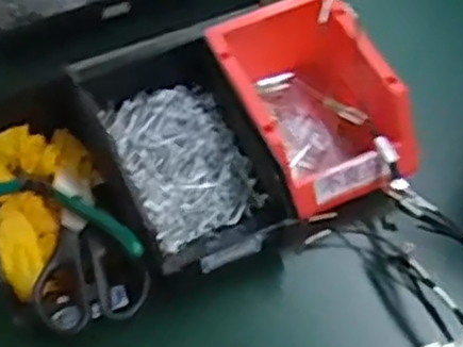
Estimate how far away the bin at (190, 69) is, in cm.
55.9
